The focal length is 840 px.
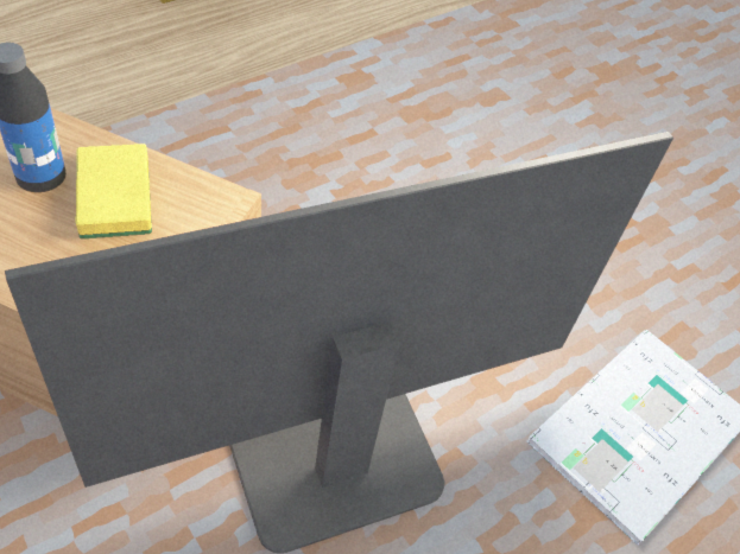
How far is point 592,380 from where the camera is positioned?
106.7 centimetres

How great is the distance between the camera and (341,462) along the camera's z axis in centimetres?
90.7

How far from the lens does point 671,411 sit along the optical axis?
1.05 metres

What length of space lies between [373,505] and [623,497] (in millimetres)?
291

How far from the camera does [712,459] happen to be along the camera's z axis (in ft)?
3.33

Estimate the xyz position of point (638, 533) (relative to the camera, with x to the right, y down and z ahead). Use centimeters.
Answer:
(30.3, 28.9, 94.8)

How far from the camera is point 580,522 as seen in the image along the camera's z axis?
96.2cm

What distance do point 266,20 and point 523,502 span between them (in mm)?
2208

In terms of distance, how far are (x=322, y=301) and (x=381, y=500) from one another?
339 mm

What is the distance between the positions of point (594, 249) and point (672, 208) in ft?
1.83

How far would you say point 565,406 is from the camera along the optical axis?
1.04m

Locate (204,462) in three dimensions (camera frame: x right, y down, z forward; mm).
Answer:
(-187, 210, 958)

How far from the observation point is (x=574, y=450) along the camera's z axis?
1.00m

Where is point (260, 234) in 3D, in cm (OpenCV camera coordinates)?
(-7.8, -3.0, 60.0)

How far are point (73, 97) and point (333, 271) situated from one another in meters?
2.06

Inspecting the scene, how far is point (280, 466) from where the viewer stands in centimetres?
95.3

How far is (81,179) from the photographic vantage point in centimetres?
88.3
